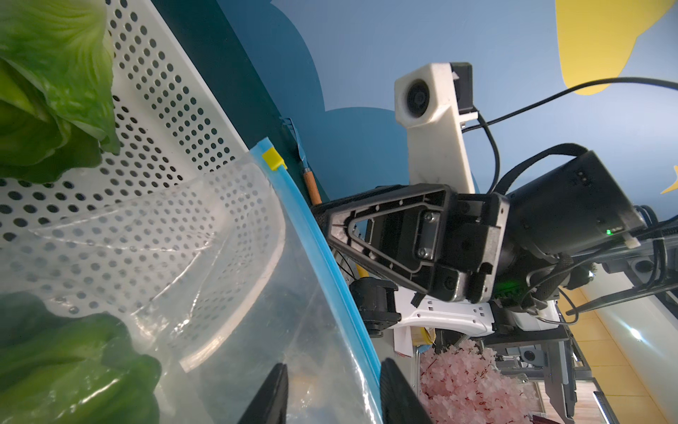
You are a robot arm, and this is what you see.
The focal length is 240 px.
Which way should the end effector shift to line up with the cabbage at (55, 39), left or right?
left

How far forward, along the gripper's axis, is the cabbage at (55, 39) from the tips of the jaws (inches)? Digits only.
4.9

